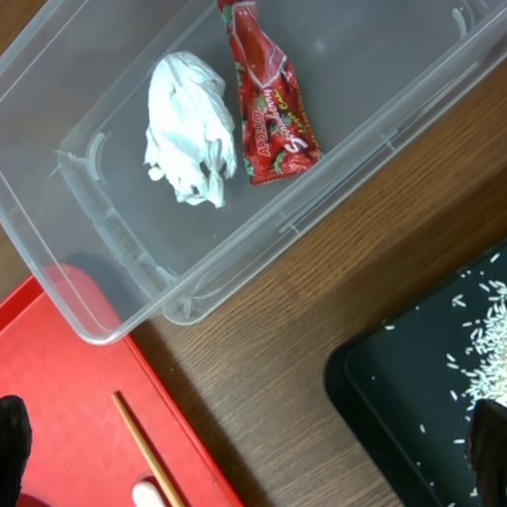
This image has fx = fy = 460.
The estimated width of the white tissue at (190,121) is 6 centimetres.
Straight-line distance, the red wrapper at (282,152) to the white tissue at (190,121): 7 centimetres.
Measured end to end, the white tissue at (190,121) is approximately 10 centimetres.
